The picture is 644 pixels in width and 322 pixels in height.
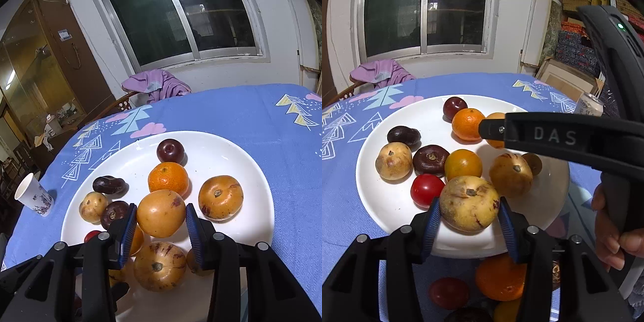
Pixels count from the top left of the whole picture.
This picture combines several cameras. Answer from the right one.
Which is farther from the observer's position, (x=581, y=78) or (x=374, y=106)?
(x=581, y=78)

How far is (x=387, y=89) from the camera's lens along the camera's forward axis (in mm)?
329

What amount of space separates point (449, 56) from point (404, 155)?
48.07 inches

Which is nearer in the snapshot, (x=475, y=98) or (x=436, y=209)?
(x=436, y=209)

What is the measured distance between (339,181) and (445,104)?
19.9cm

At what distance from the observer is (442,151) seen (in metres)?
0.162

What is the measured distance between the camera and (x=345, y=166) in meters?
0.158

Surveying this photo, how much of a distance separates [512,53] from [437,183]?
1.469 m

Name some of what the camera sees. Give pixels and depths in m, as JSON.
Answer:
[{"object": "red tomato", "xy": [426, 189], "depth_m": 0.121}, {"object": "white plate", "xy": [391, 197], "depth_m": 0.132}, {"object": "yellow-brown speckled fruit", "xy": [468, 203], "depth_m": 0.104}]

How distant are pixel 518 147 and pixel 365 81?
41.43 inches

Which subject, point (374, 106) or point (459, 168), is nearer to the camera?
point (459, 168)

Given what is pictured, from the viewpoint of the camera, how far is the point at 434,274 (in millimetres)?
100

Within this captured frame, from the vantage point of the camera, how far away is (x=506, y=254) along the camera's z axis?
9.3 centimetres

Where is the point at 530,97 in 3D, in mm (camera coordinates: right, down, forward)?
(132, -173, 380)

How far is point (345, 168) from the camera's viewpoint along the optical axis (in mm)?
155

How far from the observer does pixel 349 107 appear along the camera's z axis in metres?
0.270

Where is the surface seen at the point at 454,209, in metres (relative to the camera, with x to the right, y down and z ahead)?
(-0.020, 0.034, 0.104)

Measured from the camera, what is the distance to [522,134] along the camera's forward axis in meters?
0.071
